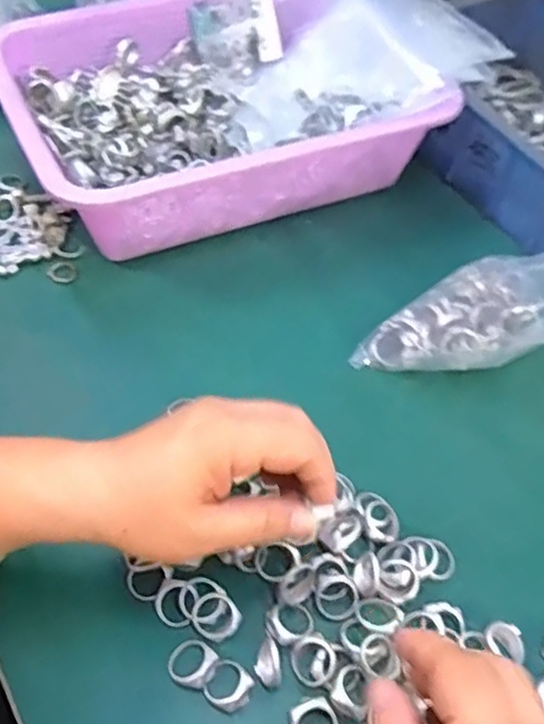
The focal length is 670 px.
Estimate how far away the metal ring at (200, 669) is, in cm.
33.1
